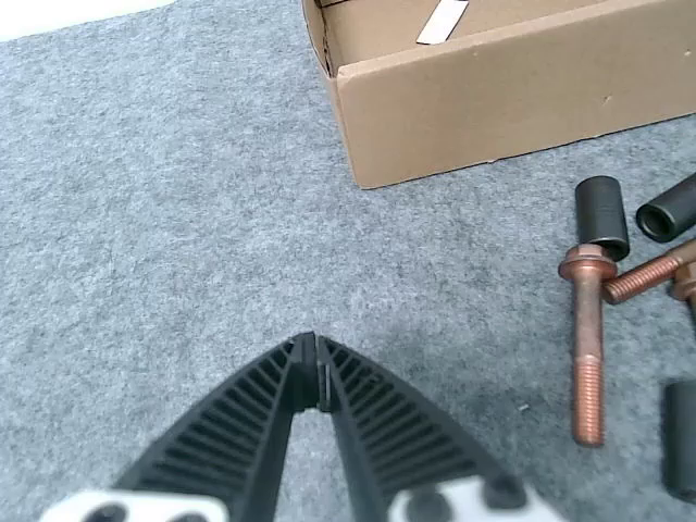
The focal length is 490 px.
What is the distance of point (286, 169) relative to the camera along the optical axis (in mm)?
262

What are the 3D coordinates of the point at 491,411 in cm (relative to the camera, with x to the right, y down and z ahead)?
(5.2, 5.4, 17.6)

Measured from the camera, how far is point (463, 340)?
192 mm

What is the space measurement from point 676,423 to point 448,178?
13.7cm

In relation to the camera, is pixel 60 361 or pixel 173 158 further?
pixel 173 158

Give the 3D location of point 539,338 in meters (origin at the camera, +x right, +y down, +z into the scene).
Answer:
(0.074, 0.030, 0.188)

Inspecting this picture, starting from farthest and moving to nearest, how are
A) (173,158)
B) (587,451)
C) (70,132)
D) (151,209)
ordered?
(70,132)
(173,158)
(151,209)
(587,451)

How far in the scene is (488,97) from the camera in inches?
8.13

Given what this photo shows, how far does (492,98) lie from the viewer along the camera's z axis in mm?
207

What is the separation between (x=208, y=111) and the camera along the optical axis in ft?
0.986

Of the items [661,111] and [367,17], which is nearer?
[661,111]

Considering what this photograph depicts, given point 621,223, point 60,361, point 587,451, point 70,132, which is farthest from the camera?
point 70,132

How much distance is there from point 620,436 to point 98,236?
250 millimetres

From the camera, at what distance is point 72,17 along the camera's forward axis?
0.395m

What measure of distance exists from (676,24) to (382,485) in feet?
0.686

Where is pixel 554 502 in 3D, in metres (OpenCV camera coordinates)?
(0.067, 0.077, 0.158)

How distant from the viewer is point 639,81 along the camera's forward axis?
21.1cm

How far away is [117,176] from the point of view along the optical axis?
28.0 centimetres

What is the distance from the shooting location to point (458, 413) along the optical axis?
17.8cm

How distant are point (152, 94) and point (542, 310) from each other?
27.1 cm

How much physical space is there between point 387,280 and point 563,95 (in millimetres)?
109

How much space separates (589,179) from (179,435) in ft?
0.625

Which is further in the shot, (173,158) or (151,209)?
(173,158)
